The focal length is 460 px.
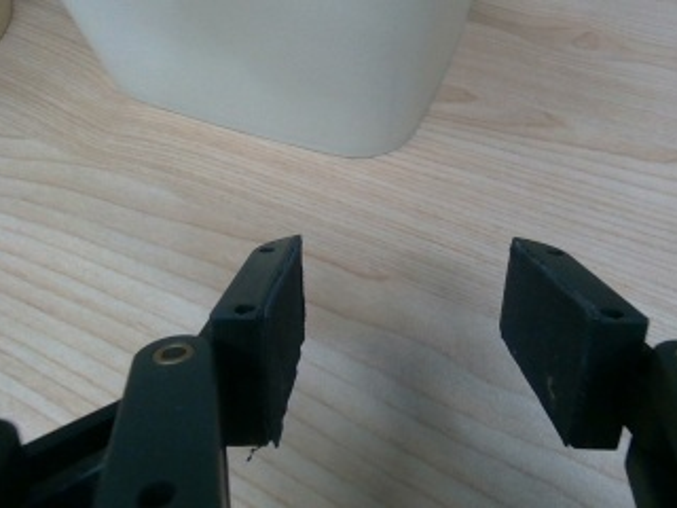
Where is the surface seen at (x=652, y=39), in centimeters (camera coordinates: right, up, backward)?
(14.5, 9.9, -20.4)

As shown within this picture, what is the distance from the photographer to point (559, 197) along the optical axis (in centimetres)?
16.1

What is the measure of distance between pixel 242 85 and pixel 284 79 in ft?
0.062

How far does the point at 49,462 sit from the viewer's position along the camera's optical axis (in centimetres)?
6.2

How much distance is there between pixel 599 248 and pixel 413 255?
6.3 centimetres

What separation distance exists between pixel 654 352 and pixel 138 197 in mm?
164

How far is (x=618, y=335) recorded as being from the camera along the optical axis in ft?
0.211

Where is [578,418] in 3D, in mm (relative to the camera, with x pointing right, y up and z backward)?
(37, -25, -69)

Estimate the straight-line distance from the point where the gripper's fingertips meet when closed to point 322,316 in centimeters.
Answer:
3.9

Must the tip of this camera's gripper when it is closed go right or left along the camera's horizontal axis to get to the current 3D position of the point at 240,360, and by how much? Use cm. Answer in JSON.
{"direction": "left", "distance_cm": 2.9}

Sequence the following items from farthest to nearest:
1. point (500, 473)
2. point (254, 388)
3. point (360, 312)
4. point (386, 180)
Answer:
1. point (386, 180)
2. point (360, 312)
3. point (500, 473)
4. point (254, 388)

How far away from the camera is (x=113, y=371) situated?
139 millimetres

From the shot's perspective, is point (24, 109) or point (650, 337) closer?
point (650, 337)

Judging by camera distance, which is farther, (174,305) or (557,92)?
(557,92)

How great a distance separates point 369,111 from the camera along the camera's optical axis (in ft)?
0.511

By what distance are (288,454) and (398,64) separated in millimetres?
118

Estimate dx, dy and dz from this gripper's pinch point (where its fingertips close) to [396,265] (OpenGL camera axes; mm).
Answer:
(5, 3, -39)

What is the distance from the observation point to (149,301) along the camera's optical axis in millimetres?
150

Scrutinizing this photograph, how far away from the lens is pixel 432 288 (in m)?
0.146

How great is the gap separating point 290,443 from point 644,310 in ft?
0.374

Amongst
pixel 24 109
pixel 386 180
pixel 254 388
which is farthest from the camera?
pixel 24 109

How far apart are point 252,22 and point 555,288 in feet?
0.377

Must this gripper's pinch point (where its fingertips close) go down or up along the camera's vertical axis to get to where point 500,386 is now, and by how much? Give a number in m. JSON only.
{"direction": "down", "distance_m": 0.031}

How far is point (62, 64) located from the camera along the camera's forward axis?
0.698ft

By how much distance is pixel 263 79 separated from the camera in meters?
0.156

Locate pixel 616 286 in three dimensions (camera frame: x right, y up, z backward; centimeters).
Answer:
(8.9, -1.1, -14.3)

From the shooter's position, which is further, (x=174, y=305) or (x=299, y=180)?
(x=299, y=180)
